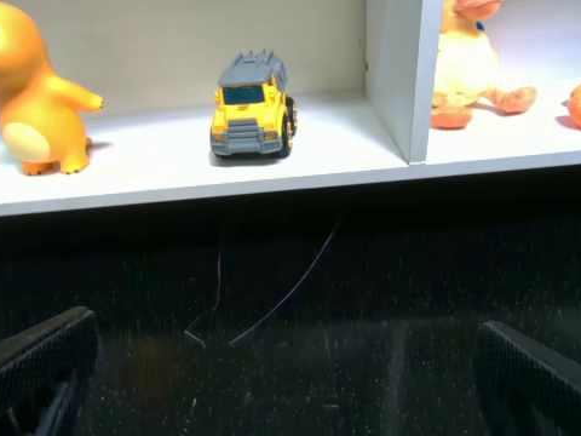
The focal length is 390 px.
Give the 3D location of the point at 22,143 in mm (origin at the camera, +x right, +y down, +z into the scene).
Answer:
(-218, -61, 303)

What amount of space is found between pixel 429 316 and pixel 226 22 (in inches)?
13.63

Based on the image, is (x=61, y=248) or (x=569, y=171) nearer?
(x=61, y=248)

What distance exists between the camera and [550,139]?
299 mm

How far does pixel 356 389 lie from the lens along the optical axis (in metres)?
0.245

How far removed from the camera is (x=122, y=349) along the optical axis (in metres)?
0.284

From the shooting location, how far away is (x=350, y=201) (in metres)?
0.428

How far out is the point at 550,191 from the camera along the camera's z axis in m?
0.409

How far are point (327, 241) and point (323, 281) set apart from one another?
5.5 cm

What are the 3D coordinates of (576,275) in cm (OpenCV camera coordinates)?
(21.7, 4.4, 31.0)

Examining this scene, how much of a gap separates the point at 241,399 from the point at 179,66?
35.4cm

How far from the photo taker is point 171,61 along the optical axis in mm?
429

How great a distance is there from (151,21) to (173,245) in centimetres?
23.8

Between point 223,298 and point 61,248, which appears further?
point 61,248

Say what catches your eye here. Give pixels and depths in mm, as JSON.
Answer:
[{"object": "yellow truck", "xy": [252, 107], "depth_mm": 292}, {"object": "orange dinosaur", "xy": [13, 85], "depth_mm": 286}]

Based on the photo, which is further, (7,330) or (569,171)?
(569,171)

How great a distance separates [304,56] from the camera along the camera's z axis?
434mm

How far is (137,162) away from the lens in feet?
1.098
